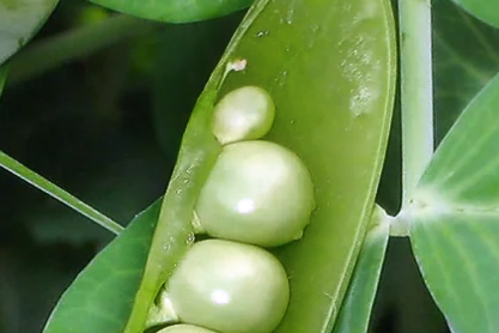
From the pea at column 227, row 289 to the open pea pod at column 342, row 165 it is 0.014 metres.
